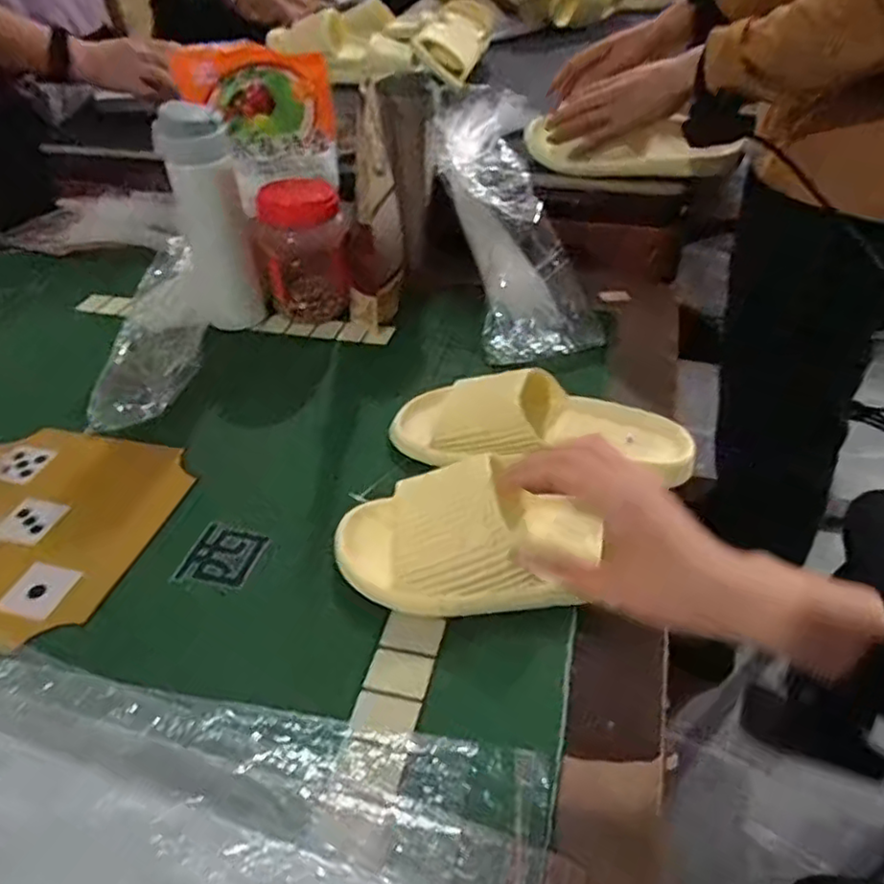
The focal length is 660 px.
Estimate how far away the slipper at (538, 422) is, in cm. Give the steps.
Edge pixels: (392, 420), (696, 447)
Physical size across the view ≈ 26.2 cm
Size in pixels = sqrt((696 - 392)^2 + (447 - 420)^2) = 305 px
Distance = focal length * physical size / size in pixels = 660 * 26.2 / 305 = 56.7 cm
